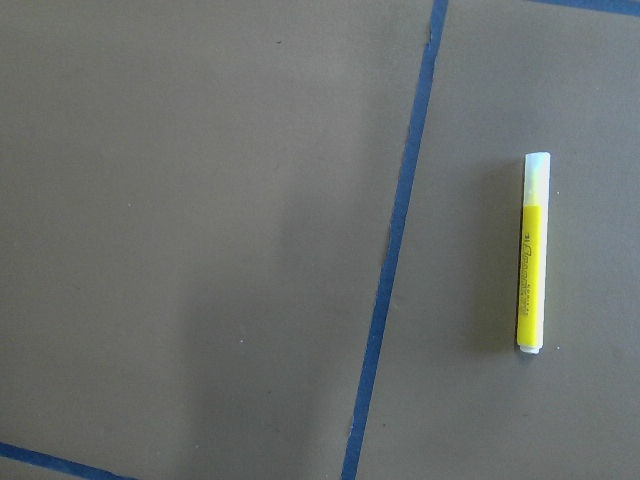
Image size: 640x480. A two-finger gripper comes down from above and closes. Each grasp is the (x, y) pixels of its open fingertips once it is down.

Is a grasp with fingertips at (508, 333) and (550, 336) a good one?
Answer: No

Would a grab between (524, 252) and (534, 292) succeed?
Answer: No

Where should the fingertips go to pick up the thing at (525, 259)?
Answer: [[502, 250], [558, 254]]

